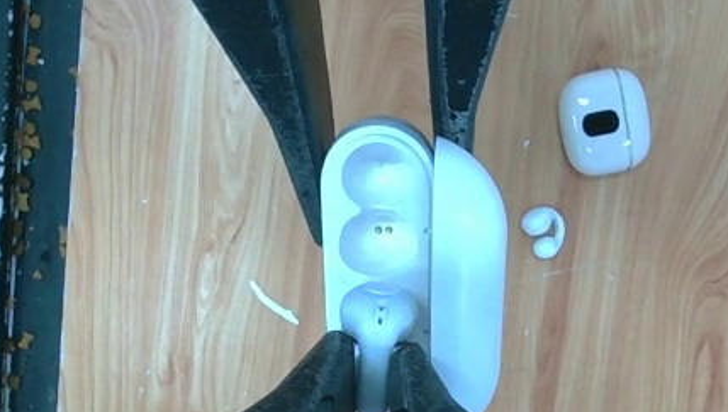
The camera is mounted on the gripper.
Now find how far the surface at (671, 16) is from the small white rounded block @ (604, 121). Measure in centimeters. About 7.5 cm
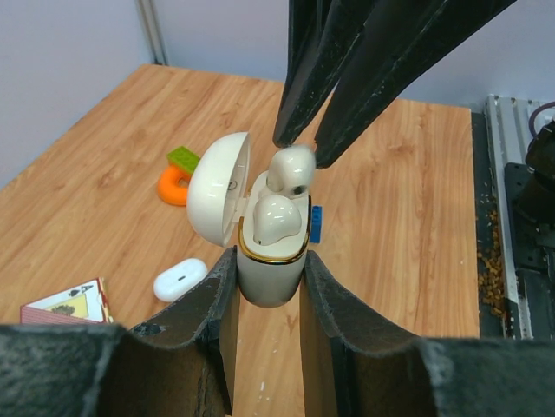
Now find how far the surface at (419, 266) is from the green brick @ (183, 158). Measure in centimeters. About 37.2 cm
